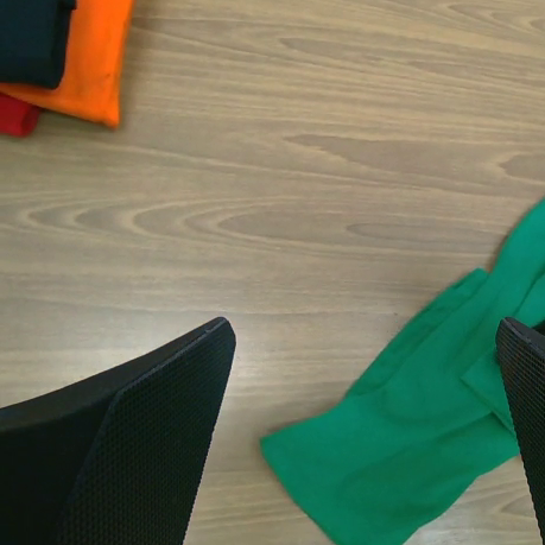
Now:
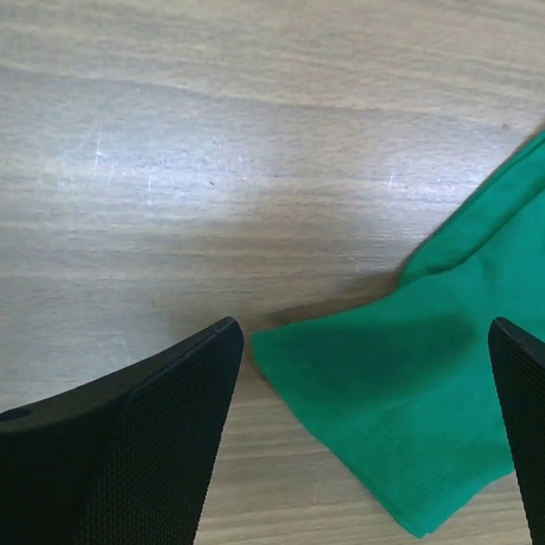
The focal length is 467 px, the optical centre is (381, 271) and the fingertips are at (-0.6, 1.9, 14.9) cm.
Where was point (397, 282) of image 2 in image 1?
[341, 404]
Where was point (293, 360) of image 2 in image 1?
[284, 452]
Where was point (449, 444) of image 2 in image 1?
[381, 506]
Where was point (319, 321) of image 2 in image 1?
[297, 427]
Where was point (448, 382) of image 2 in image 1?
[375, 464]
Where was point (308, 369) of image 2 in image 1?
[293, 459]
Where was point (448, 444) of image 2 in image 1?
[380, 506]
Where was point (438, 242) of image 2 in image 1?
[364, 379]
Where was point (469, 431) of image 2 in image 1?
[393, 498]
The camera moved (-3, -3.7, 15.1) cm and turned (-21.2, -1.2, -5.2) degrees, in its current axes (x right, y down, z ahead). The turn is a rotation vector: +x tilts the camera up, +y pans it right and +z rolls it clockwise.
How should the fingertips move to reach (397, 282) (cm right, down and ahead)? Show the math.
In image 1: (341, 404)
Lens distortion: small
Without the rotation = (341, 404) rotated by (21.2, 1.2, 5.2) degrees = (348, 224)
Shift in y = 224 - 282 = -58 px
Pixels from centre = 224 - 271 = -47 px
Depth = (focal length * move down - pixels from centre * move ahead) / shift = (467 * (-3.7) - (-47) * 15.1) / (-58) = (-1727.9 - (-709.7)) / (-58) = -1018.2 / (-58) = 17.6 cm
Right of the camera = (x - centre x) * depth / focal length = (397 - 381) * 17.6 / 467 = 0.6 cm
Down from the camera = (y - centre y) * depth / focal length = (282 - 271) * 17.6 / 467 = 0.4 cm
Offset = (right, down, depth) - fingertips = (0.6, 0.4, 17.6) - (-0.6, 1.9, 14.9) = (1.2, -1.5, 2.7) cm
Between the fingers? no
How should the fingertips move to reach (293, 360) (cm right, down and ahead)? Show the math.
In image 1: (284, 452)
Lens distortion: small
Without the rotation = (284, 452) rotated by (21.2, 1.2, 5.2) degrees = (293, 262)
Shift in y = 262 - 360 = -98 px
Pixels from centre = 262 - 271 = -9 px
Depth = (focal length * move down - pixels from centre * move ahead) / shift = (467 * (-3.7) - (-9) * 15.1) / (-98) = (-1727.9 - (-135.9)) / (-98) = -1592 / (-98) = 16.2 cm
Right of the camera = (x - centre x) * depth / focal length = (293 - 381) * 16.2 / 467 = -3.1 cm
Down from the camera = (y - centre y) * depth / focal length = (360 - 271) * 16.2 / 467 = 3.1 cm
Offset = (right, down, depth) - fingertips = (-3.1, 3.1, 16.2) - (-0.6, 1.9, 14.9) = (-2.5, 1.2, 1.3) cm
Between the fingers? maybe
